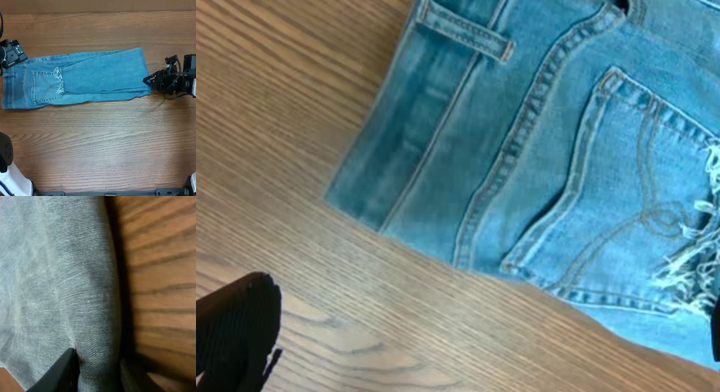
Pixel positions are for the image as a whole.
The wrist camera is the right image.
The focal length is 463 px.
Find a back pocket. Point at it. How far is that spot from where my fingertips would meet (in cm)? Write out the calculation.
Where the fingertips would meet: pixel (495, 300), depth ≈ 9.5 cm
Back pocket: pixel (614, 208), depth ≈ 28.5 cm
Ahead = object depth - fingertip depth = 28.5 - 9.5 = 19.0 cm
Right of the fingertips ≈ 7.1 cm
Down from the fingertips ≈ 1.0 cm
Straight-line distance = √(ahead² + right² + down²) = √(19.0² + 7.1² + 1.0²) = 20.3 cm
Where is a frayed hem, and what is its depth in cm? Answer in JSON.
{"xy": [712, 222], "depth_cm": 29.5}
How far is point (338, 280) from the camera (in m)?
0.31
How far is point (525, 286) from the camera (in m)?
0.31
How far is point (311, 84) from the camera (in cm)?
28.4
